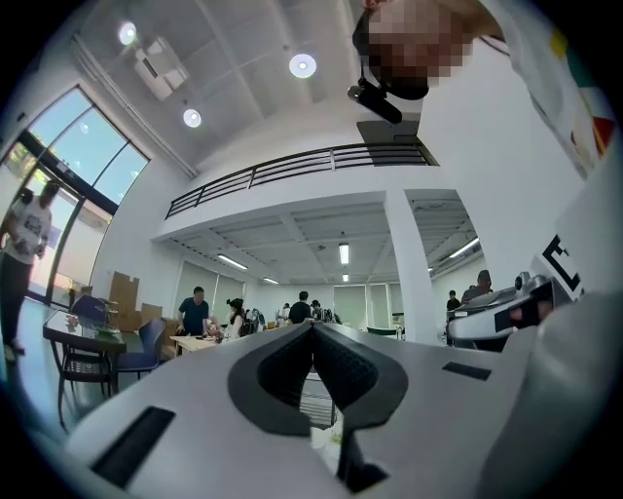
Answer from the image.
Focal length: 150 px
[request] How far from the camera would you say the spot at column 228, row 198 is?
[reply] Measured from the camera, the spot at column 228, row 198 is 2.23m away.
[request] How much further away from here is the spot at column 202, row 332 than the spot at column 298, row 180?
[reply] Relative to the camera, the spot at column 202, row 332 is deeper than the spot at column 298, row 180 by 0.31m.
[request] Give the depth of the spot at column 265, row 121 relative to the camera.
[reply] The estimated depth of the spot at column 265, row 121 from the camera is 3.57m.
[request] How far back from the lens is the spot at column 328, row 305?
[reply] Measured from the camera, the spot at column 328, row 305 is 6.33m away.
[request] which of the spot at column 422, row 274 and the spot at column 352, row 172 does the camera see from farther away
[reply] Comparing how far the spot at column 422, row 274 and the spot at column 352, row 172 are from the camera, the farther is the spot at column 352, row 172.
